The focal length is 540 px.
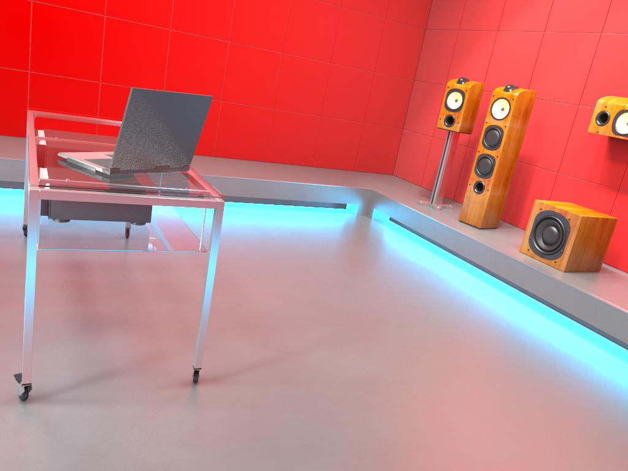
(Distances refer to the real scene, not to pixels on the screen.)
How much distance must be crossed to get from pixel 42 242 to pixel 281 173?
3.22m

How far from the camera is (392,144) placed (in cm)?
574

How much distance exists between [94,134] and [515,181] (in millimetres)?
3308

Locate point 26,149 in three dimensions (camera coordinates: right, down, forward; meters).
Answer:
(-1.47, -0.44, 2.78)

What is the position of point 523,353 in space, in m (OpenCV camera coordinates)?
(1.03, 0.58, 2.68)

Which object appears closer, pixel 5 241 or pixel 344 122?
pixel 5 241

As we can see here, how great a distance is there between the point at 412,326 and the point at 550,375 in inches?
26.2

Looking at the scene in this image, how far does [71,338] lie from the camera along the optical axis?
2.05m

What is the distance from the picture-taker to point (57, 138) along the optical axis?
2132 mm

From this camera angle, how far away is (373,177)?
547 cm

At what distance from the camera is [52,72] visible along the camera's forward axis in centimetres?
414

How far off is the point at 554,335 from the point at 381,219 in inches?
83.8

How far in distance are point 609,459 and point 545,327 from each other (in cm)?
118

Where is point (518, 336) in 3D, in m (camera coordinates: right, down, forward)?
(1.08, 0.53, 2.87)

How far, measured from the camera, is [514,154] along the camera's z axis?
3975 millimetres

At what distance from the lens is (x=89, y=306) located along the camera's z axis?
232 cm

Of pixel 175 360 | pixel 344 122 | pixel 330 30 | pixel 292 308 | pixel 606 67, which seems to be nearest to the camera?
pixel 175 360

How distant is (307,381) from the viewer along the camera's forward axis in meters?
2.07

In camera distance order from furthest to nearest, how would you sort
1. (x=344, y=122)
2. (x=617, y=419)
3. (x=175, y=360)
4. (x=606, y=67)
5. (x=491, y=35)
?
(x=344, y=122) > (x=491, y=35) > (x=606, y=67) > (x=617, y=419) > (x=175, y=360)

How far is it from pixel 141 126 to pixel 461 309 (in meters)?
2.11

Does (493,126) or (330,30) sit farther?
(330,30)

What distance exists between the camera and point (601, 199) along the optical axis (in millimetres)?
3765
